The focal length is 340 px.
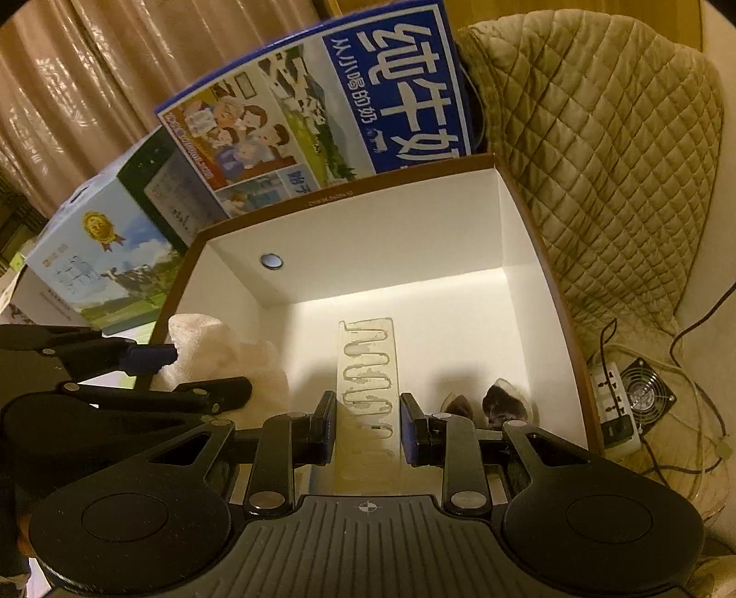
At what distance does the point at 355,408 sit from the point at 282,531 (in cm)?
8.1

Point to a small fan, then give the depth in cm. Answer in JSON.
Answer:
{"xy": [645, 395], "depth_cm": 41.1}

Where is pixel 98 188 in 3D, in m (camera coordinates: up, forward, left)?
(0.133, 0.253, 0.272)

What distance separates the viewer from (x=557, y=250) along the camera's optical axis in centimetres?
37.8

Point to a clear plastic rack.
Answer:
(366, 367)

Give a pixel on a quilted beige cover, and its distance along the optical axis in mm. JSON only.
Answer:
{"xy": [597, 161], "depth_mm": 291}

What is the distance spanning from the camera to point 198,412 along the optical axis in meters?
0.139

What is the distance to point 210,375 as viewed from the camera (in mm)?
175

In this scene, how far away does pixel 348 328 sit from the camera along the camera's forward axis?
15.1cm

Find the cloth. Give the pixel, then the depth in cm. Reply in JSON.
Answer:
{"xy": [217, 344], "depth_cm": 18.2}

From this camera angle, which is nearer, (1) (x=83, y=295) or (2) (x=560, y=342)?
(2) (x=560, y=342)

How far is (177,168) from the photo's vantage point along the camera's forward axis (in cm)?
32.4

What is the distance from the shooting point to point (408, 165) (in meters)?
0.283

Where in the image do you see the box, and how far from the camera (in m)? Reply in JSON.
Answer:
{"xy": [368, 248], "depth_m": 0.274}

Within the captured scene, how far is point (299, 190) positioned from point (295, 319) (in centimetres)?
12.9

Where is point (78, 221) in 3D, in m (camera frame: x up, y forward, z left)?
(0.108, 0.271, 0.318)

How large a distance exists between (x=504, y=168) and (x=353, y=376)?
164mm

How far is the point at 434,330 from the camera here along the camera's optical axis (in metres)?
0.276

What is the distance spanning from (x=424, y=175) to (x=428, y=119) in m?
0.069

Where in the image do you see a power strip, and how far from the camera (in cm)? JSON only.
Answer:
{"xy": [617, 408], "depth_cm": 38.8}

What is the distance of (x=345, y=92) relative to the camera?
0.230m

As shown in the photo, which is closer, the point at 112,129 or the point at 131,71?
the point at 131,71

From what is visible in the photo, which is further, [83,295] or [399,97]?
[83,295]
